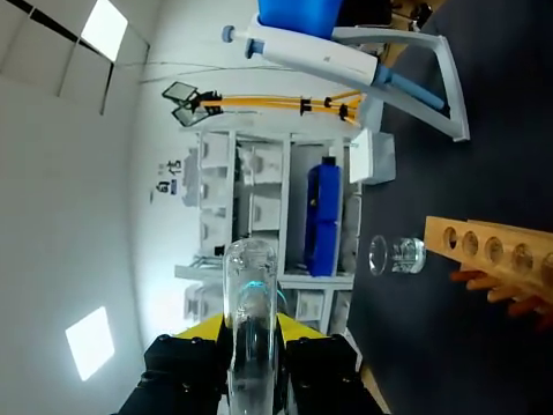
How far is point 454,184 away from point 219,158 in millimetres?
1735

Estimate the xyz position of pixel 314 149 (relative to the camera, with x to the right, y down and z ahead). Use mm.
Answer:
(378, -568, 2336)

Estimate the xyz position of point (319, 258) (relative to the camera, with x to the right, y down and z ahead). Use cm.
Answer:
(32.6, 37.8, 179.8)

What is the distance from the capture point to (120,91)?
1.96 m

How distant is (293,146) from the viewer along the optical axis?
2.33m

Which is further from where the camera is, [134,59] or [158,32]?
[158,32]

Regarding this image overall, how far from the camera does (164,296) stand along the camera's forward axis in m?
2.41

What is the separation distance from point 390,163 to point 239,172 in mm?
1685

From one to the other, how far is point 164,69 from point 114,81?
665mm

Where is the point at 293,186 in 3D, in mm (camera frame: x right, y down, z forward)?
(168, -202, 2361)

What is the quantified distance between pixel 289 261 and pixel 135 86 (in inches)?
102.68

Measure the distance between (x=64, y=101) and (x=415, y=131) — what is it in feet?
7.17

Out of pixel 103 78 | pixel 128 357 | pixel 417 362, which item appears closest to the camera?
pixel 417 362

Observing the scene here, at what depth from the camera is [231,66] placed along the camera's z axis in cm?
230.9

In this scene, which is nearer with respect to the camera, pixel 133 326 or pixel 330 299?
pixel 330 299

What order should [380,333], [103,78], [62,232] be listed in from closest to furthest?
1. [380,333]
2. [62,232]
3. [103,78]

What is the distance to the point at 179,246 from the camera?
2.40 metres

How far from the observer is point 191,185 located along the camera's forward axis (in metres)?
2.37

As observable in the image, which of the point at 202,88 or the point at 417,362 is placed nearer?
the point at 417,362

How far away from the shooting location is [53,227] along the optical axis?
1270 mm

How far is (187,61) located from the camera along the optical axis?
231.0cm

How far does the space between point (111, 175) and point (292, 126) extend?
6.148ft

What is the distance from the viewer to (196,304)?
6.426 feet
